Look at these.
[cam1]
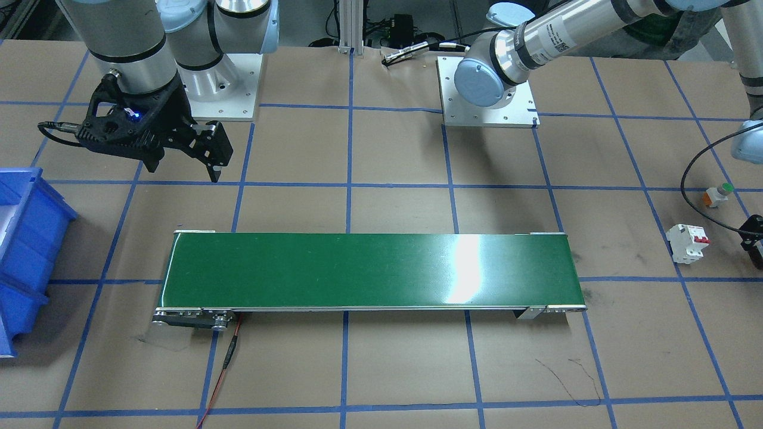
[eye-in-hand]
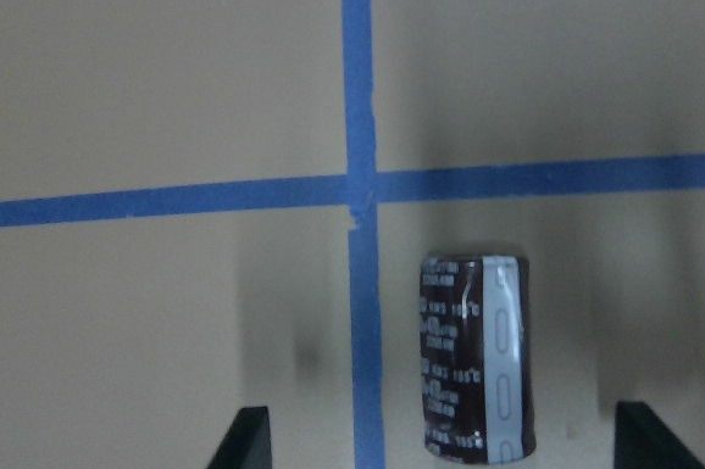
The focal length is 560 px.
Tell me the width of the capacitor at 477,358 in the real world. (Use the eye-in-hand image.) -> around 0.028m
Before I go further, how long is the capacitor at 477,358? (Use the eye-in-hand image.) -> around 0.051m
